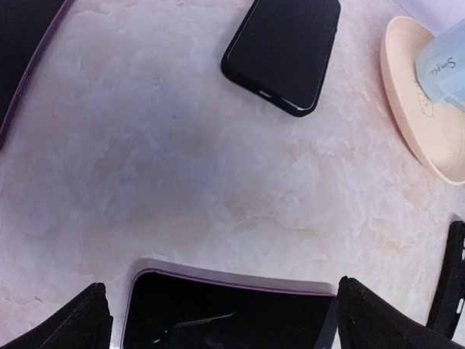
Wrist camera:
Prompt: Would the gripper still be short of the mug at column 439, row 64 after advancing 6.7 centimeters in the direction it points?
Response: Yes

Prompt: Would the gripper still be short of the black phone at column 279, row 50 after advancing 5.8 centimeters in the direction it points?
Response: Yes

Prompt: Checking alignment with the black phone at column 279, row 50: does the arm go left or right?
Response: Right

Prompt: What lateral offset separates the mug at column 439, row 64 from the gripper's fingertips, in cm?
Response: 22.5 centimeters right

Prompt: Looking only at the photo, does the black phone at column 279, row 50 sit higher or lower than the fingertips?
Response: Higher

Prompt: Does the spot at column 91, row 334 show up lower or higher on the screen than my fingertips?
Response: Lower

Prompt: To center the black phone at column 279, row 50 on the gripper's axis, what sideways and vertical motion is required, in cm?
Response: 4.3 centimeters right and 8.1 centimeters up

